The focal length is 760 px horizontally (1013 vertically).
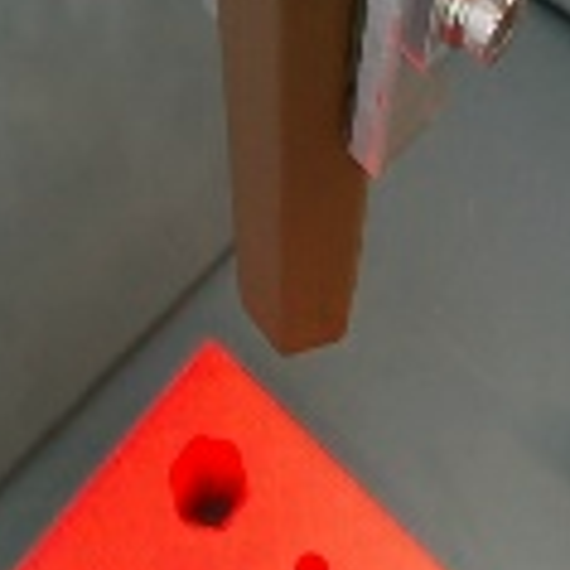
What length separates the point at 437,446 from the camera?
1.383ft

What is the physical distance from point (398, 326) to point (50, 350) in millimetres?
201

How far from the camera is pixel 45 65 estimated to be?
406 millimetres

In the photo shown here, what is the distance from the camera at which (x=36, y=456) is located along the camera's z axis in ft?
1.36

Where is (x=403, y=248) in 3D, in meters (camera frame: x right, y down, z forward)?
(0.075, -0.018, 0.484)

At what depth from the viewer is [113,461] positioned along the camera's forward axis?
36.0cm

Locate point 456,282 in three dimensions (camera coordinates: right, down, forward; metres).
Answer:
(0.106, -0.002, 0.472)

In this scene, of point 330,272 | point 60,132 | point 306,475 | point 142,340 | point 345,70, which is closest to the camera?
point 345,70

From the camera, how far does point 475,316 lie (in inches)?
18.14

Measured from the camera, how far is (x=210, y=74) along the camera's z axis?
46.1 centimetres

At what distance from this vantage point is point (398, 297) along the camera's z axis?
46.7 centimetres

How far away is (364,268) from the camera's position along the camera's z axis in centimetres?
47.5

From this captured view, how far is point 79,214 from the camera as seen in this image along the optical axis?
42.0 cm

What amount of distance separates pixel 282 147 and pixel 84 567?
24.4 cm

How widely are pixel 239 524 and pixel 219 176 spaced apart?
179mm

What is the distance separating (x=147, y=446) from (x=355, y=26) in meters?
0.27

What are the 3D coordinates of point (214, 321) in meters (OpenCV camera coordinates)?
(-0.042, 0.016, 0.457)

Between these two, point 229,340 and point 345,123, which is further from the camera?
point 229,340

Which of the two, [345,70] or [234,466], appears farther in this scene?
[234,466]

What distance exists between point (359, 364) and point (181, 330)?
10.6 centimetres

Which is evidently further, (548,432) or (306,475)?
(548,432)

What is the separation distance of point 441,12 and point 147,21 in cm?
35.6

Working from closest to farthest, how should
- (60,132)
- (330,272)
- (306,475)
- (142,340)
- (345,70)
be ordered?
(345,70) < (330,272) < (306,475) < (60,132) < (142,340)
